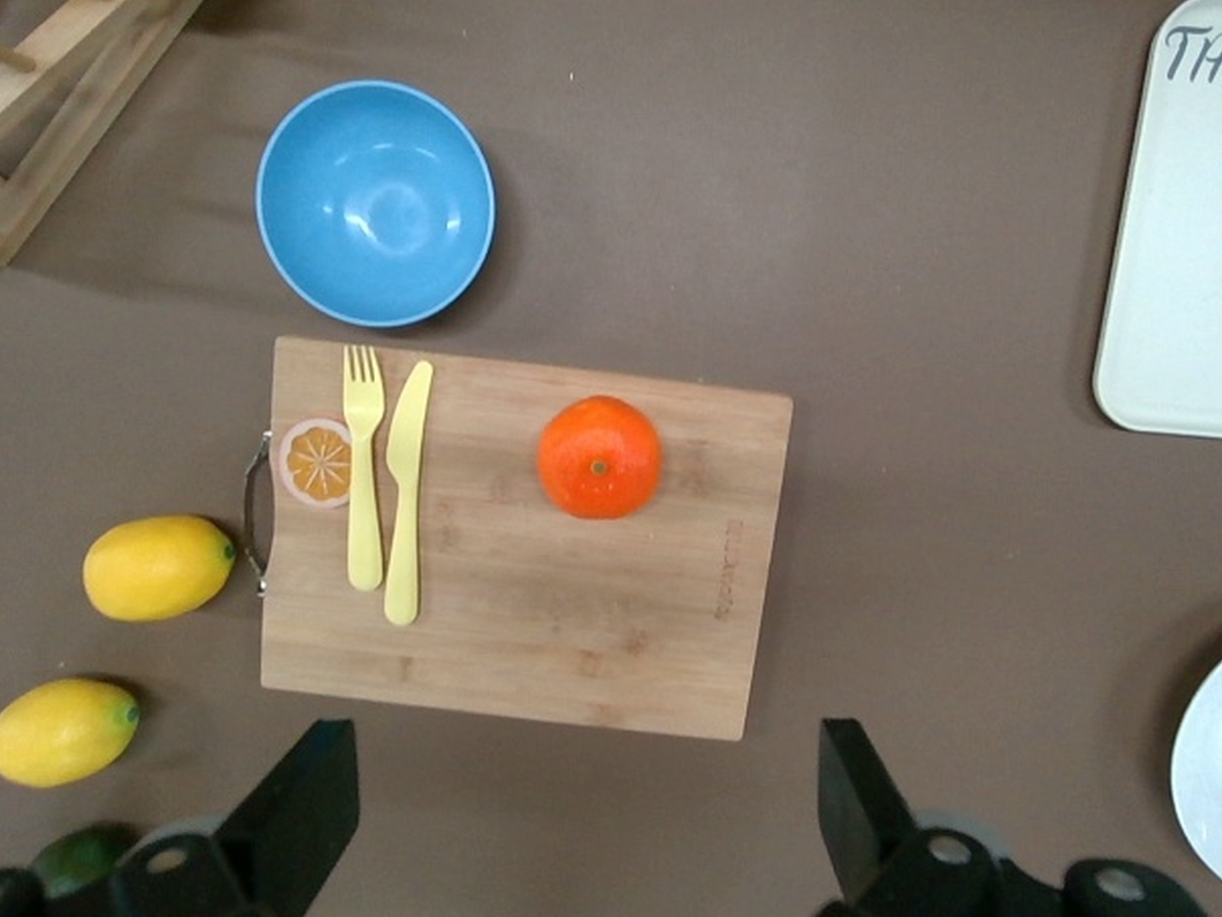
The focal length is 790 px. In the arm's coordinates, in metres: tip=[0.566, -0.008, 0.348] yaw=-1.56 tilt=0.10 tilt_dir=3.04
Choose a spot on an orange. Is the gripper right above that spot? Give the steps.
Orange: pixel (599, 456)
Spot straight below the gripper: (627, 455)
Gap right in the picture ~ -0.015 m
Gap up in the picture ~ -0.001 m
Picture right, in the arm's axes = (cos(yaw), sin(yaw)) = (cos(-1.56), sin(-1.56)) = (0.011, -1.000)
Picture up, in the arm's axes = (-sin(yaw), cos(yaw)) = (1.000, 0.011)
Move = gap right * picture right + gap up * picture up = -0.015 * (0.011, -1.000) + (-0.001) * (1.000, 0.011) = (-0.001, 0.015) m
New position = tip + move = (0.566, -0.008) + (-0.001, 0.015) = (0.565, 0.007) m
Distance to move = sqrt((-0.001)**2 + 0.015**2) = 0.015 m
Lined up (within 0.02 m)? 0.015 < 0.02, so yes
